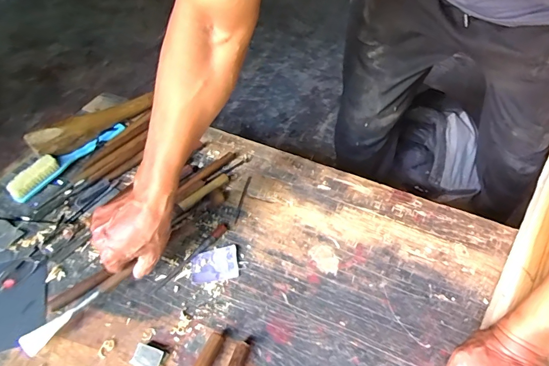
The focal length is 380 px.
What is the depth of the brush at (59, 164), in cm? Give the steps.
Edge pixels: (14, 200), (121, 122)
Real size across the line of sight: about 25.0 cm
Apparent size = sqrt((121 - 14)^2 + (200 - 122)^2) = 132 px
Depth = focal length * real size / apparent size = 380 * 25.0 / 132 = 72.0 cm
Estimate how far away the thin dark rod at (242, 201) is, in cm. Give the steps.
Edge pixels: (250, 175), (233, 227)
Real size across the line of sight: about 9.7 cm
Apparent size = sqrt((250 - 233)^2 + (227 - 175)^2) = 55 px
Depth = focal length * real size / apparent size = 380 * 9.7 / 55 = 67.0 cm
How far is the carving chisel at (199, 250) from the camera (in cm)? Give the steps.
Edge pixels: (153, 293), (224, 223)
Real size across the line of sight: about 15.8 cm
Apparent size = sqrt((224 - 153)^2 + (293 - 223)^2) = 100 px
Depth = focal length * real size / apparent size = 380 * 15.8 / 100 = 60.0 cm
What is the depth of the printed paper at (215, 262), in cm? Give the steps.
Edge pixels: (190, 269), (238, 260)
Real size across the line of sight: about 7.6 cm
Apparent size = sqrt((238 - 190)^2 + (269 - 260)^2) = 49 px
Depth = focal length * real size / apparent size = 380 * 7.6 / 49 = 58.9 cm
